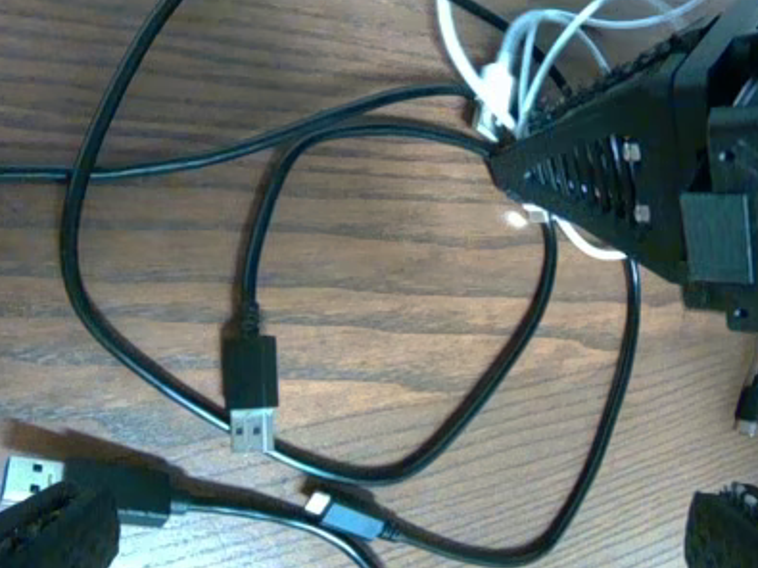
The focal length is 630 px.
Prompt: In the photo, do the fingertips sit to the right or to the left of the small plug @ 336,517? Answer in JSON.
Response: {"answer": "right"}

Prompt: Seen in this image, does the gripper lie left or right of the USB plug @ 246,380? Answer in JSON.
Response: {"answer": "right"}

Prompt: Down or up in the picture: which way must the small plug @ 336,517 go to end up at the USB plug @ 246,380? Answer in JSON.
Response: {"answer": "up"}

